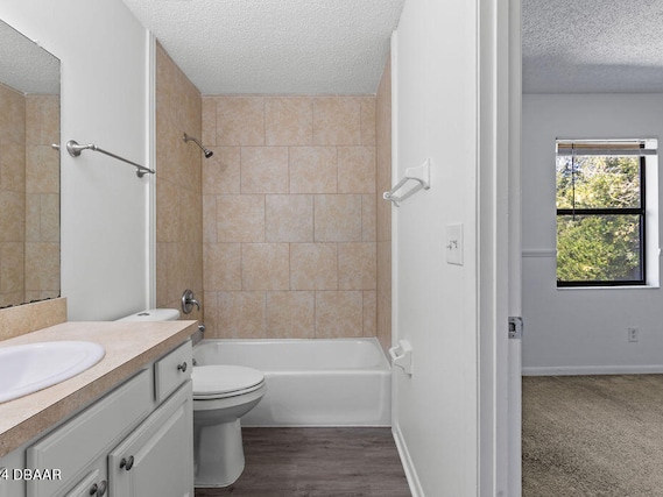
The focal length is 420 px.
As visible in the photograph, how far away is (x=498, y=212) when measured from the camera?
1013mm

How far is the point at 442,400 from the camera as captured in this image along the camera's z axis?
1.42 m

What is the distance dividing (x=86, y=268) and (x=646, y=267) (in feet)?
13.0

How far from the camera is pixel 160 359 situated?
125 centimetres

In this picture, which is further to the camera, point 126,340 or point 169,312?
point 169,312

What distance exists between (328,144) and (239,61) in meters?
0.87

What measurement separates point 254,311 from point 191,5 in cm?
204

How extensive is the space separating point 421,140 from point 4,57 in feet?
4.82

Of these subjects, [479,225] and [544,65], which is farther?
[544,65]

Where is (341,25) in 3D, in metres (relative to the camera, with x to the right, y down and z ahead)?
(0.06, -1.18, 2.23)

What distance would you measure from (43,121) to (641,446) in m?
3.12

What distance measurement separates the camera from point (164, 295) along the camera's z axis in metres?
2.48

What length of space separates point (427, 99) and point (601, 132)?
97.5 inches

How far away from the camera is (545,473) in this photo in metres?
1.95

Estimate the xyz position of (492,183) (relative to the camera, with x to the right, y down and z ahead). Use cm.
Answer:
(39, -16, 102)

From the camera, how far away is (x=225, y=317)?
323cm

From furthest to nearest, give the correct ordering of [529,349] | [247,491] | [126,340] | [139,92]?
[529,349] > [139,92] > [247,491] > [126,340]

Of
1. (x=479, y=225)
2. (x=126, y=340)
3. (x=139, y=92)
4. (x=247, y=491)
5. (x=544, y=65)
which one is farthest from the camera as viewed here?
(x=544, y=65)

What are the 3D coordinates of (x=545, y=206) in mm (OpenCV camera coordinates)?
(1695, -332, 3317)

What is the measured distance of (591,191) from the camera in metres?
3.46

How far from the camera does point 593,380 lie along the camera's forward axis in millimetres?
3256

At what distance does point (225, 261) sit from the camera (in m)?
3.23
